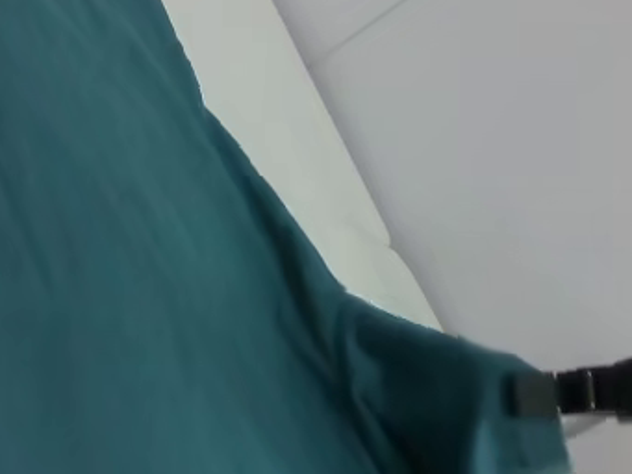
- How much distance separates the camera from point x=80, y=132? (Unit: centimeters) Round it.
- Approximately 49 cm
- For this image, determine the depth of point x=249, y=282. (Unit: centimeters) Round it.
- Approximately 56 cm
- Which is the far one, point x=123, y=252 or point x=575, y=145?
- Point x=575, y=145
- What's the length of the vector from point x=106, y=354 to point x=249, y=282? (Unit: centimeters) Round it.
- Approximately 17 cm
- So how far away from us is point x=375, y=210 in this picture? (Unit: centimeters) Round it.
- Approximately 93 cm
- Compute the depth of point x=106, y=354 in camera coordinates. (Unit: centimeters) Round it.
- Approximately 40 cm
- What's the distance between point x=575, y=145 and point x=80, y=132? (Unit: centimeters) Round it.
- Approximately 49 cm
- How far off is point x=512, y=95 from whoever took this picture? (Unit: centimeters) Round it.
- Approximately 91 cm
